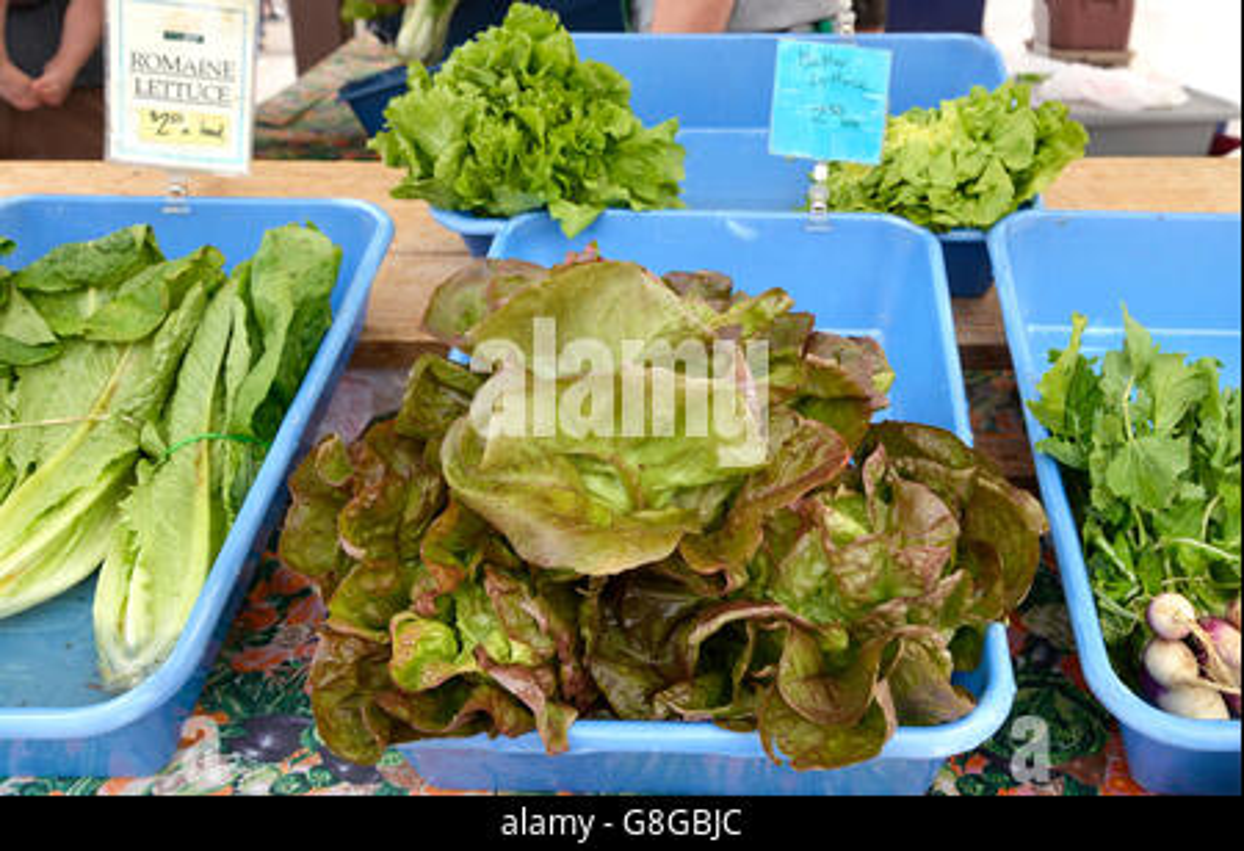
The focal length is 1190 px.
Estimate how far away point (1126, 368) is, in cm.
110.7
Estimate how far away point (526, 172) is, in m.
1.360
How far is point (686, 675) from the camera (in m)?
0.914
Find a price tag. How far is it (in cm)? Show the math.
Location: (830, 103)
Edges: (822, 161), (836, 45)
Size in pixels = sqrt((836 - 822)**2 + (161 - 45)**2) = 117 px
Real size ~ 13.0 cm
Depth = focal length * real size / size in pixels = 1190 * 13.0 / 117 = 132.2 cm
